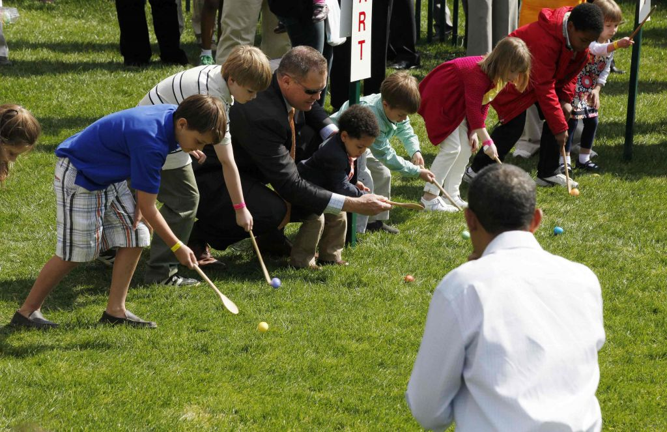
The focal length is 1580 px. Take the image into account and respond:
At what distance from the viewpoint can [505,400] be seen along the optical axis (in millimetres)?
3891

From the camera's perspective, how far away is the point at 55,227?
11391mm

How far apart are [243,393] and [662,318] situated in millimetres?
2922

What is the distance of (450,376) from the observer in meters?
4.07

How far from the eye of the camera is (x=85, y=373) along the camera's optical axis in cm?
767

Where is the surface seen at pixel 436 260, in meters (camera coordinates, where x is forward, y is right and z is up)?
(10.81, 0.70, -0.31)

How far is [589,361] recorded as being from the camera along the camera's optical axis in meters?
4.11

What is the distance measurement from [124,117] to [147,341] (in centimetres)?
123

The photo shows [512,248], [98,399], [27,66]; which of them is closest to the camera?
[512,248]

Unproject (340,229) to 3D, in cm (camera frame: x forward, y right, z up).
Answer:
(1046, 5, -9)

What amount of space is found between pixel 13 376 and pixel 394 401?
1805mm

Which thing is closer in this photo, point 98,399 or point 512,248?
point 512,248

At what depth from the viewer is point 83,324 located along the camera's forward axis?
8711 millimetres

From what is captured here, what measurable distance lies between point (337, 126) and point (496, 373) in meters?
7.40

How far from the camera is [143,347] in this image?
827 centimetres

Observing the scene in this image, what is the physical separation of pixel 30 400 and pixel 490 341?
12.2ft

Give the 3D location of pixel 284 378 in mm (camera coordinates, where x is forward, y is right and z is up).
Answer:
(7793, -242, -801)

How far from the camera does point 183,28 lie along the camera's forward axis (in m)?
23.4

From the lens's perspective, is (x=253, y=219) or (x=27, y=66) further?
(x=27, y=66)

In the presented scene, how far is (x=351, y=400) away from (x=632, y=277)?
11.3 feet

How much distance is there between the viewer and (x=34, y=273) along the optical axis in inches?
396

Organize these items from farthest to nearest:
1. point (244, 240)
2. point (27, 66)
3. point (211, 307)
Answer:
1. point (27, 66)
2. point (244, 240)
3. point (211, 307)

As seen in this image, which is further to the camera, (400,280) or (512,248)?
(400,280)
